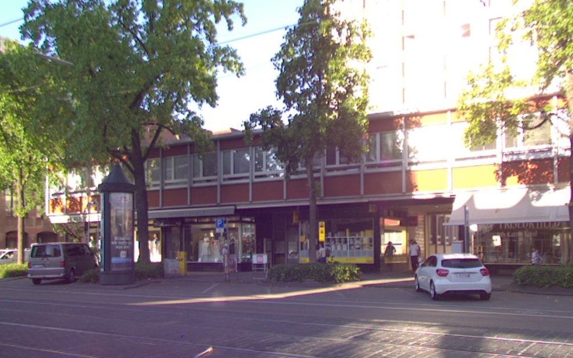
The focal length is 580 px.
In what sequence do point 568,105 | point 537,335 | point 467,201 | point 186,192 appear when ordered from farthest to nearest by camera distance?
point 186,192 > point 467,201 > point 568,105 > point 537,335

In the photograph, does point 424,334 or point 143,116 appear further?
point 143,116

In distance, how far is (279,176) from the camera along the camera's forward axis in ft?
108

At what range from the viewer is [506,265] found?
91.0 ft

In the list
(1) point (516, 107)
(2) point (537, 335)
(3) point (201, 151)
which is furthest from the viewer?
(3) point (201, 151)

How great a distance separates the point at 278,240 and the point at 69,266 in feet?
52.9

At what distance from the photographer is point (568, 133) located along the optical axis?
25435 mm

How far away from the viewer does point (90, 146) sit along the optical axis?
26808 millimetres

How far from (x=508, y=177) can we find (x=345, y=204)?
799cm

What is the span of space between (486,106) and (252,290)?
1109cm

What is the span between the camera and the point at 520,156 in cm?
2619

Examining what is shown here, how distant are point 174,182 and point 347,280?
15.5 m

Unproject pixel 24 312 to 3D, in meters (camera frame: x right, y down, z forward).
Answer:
(-6.09, 3.01, 13.09)

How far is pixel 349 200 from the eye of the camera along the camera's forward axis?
30185 millimetres

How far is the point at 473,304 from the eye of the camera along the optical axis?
663 inches

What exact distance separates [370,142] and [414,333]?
17510 mm

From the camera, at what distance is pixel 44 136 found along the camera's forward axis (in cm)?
3564

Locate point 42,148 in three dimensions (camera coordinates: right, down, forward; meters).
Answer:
(-16.86, -2.06, 39.86)

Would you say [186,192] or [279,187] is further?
[186,192]

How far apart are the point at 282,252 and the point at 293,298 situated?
722 inches

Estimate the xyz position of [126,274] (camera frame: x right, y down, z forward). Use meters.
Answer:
(-7.08, 4.11, 25.21)

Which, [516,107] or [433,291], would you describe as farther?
[516,107]

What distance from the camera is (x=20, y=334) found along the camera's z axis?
373 inches
